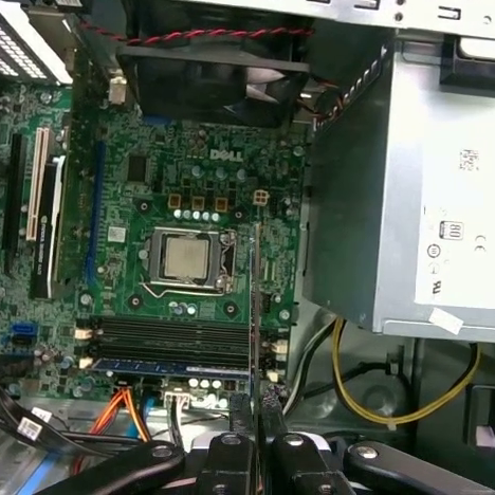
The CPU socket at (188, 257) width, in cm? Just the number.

4.5

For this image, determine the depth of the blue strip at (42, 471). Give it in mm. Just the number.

256

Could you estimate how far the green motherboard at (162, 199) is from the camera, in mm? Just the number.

332

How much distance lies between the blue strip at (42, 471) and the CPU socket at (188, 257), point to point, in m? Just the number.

0.170

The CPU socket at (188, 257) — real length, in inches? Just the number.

2.6

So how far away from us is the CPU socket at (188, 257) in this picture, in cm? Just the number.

32.6

